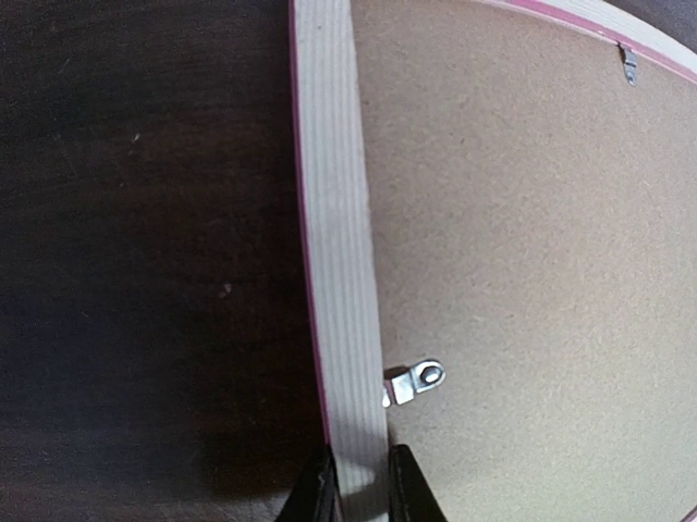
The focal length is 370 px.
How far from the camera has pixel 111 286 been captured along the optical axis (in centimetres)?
8.5

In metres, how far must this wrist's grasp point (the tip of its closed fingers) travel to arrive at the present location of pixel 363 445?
0.01

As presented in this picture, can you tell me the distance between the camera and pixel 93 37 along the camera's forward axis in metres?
0.08

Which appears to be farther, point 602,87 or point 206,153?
point 602,87

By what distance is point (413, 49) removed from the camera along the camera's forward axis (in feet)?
0.31

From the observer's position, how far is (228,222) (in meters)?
0.09

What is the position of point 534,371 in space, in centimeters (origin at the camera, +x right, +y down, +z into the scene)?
(5.9, 3.3, 11.0)

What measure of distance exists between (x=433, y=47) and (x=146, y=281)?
108 millimetres

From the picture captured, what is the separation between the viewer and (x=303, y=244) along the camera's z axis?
8.9 cm

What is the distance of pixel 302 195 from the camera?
0.09 metres

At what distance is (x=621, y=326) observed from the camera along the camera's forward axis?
0.12 m

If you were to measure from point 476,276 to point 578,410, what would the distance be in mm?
74

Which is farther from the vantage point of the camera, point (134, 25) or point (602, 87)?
point (602, 87)

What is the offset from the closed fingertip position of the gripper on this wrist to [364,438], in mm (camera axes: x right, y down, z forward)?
(1, -11, -7)

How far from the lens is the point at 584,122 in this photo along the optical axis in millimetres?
109

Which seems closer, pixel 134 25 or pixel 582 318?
pixel 134 25

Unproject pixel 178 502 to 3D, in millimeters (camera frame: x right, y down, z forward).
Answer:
(-58, 74, 92)

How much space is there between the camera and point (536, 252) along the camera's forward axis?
0.11m

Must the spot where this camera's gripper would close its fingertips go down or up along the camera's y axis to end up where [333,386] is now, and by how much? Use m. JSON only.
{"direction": "up", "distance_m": 0.025}

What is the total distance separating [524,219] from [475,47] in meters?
0.06

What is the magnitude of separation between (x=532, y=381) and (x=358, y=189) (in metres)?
0.09

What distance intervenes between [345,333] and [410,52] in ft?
0.27

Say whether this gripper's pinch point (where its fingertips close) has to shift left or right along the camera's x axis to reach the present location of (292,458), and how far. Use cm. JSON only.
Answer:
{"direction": "left", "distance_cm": 2.1}

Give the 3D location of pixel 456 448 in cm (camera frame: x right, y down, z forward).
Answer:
(3.2, 5.7, 10.6)

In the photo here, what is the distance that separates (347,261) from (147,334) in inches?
2.30
